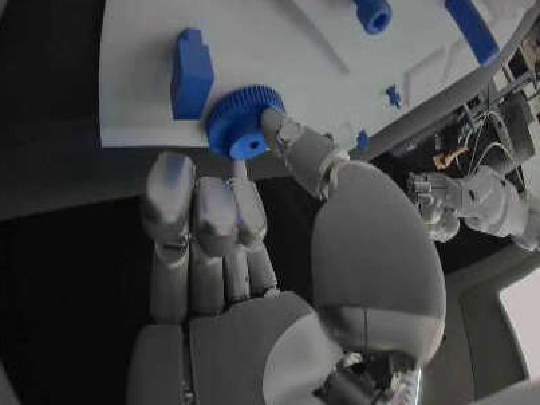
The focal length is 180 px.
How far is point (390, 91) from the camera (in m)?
0.174
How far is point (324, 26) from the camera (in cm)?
7.3
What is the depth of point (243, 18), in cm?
6.6
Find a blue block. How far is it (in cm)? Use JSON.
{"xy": [192, 73], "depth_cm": 5.7}
